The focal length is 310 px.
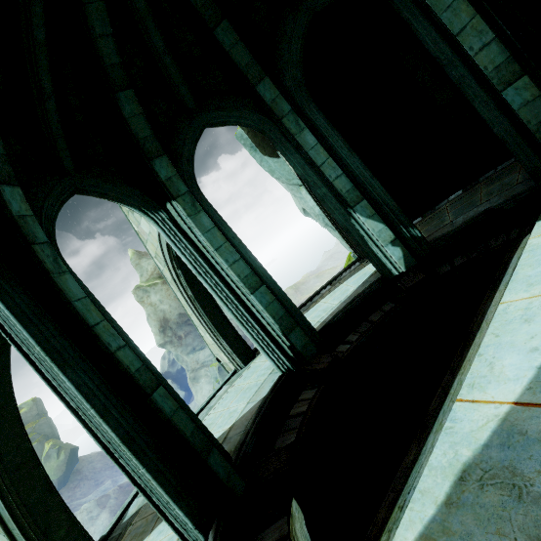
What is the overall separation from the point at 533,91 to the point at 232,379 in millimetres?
9497

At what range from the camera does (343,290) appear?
965 centimetres

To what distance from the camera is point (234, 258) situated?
685 cm

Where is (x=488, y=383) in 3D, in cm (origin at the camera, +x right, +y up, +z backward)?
(217, -113, -324)

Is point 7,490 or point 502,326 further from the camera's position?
point 7,490

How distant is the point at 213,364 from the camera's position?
40.8 m

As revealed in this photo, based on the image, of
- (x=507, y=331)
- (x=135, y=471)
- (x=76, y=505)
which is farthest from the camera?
(x=76, y=505)

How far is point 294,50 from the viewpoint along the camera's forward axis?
23.0 ft

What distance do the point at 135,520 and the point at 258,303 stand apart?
16.1 ft

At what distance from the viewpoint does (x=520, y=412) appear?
2768 mm

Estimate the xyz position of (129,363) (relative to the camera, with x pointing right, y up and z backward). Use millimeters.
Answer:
(-1989, -1310, -4260)

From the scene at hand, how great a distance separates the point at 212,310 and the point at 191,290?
967mm

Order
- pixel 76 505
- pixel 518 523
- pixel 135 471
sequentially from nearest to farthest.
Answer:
pixel 518 523
pixel 135 471
pixel 76 505

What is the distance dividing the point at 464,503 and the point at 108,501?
53801 mm

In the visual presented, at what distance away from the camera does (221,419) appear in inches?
293

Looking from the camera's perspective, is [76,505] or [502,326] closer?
[502,326]

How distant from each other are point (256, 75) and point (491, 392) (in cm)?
701

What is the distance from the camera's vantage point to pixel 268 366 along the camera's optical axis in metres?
8.39

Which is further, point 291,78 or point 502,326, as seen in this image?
point 291,78

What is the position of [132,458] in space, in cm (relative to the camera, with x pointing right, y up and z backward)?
(-176, -239, -385)

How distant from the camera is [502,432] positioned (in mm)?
2723

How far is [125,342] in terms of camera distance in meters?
4.77

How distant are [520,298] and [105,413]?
5.36 meters
